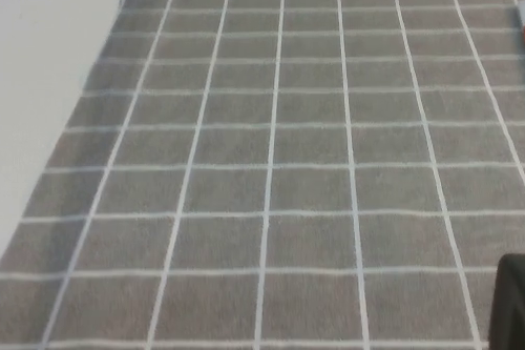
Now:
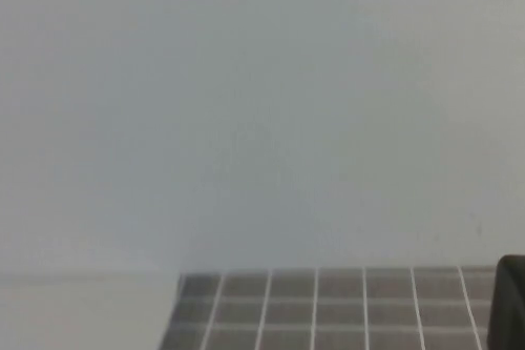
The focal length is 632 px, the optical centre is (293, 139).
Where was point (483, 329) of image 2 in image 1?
[476, 27]
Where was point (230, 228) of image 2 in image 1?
out of view
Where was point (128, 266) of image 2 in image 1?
out of view
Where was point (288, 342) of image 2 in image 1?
[250, 45]
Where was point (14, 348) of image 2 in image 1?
out of view
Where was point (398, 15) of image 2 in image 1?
out of view
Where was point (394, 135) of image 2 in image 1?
out of view
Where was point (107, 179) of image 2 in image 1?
out of view
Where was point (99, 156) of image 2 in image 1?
out of view
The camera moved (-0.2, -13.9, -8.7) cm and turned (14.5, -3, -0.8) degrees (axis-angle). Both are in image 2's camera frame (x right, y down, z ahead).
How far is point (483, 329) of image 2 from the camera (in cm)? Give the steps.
Match in image 1: (476, 27)
Lens distortion: small
Without the rotation = (476, 27) rotated by (-14.5, 3, 0.8) degrees = (511, 191)
Disparity in y = 191 - 329 = -138 px
Pixels from centre = 191 - 139 = 52 px
Depth = (focal length × move down - pixels from centre × move ahead) / disparity = (632 × (-13.9) - 52 × (-8.7)) / (-138) = (-8784.8 - (-452.4)) / (-138) = -8332.4 / (-138) = 60.4 cm
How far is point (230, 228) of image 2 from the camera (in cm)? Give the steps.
Match in image 1: out of view, so can't triangulate
Depth by eye ≈ 65.8 cm
